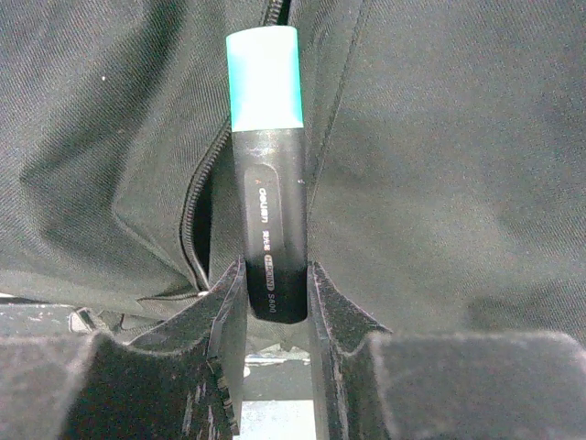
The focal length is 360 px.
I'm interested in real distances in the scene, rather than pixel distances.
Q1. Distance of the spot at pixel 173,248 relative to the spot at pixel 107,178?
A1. 0.045 m.

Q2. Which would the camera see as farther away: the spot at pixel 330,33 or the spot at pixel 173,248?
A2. The spot at pixel 173,248.

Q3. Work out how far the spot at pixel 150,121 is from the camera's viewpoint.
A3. 0.155 m.

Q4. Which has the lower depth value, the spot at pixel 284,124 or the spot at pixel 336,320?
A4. The spot at pixel 336,320.

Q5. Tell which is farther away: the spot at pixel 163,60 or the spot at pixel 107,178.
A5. The spot at pixel 107,178.

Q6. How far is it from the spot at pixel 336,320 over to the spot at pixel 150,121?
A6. 0.121 m.

